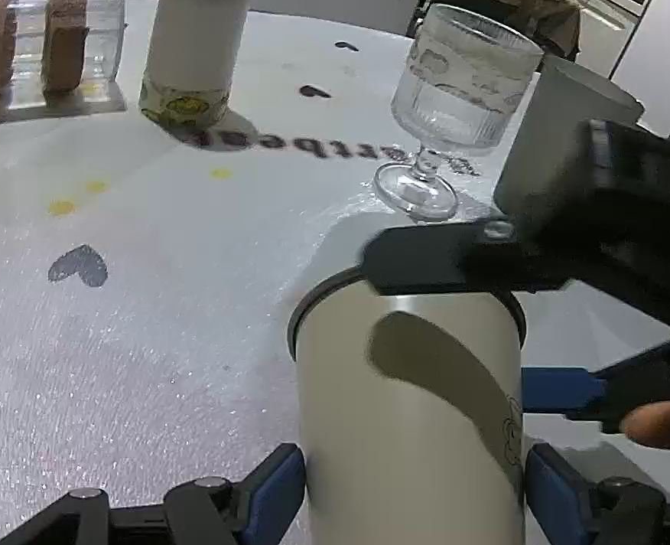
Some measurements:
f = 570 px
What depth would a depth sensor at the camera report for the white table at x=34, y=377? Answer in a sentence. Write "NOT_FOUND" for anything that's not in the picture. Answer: The camera's distance to the white table at x=34, y=377 comes out to 19.2cm.
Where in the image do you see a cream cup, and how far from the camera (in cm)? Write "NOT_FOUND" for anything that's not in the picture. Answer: x=409, y=438, 11.7cm
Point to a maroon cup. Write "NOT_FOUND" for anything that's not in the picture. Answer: NOT_FOUND
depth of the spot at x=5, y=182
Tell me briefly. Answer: The scene depth at the spot at x=5, y=182 is 27.6cm.
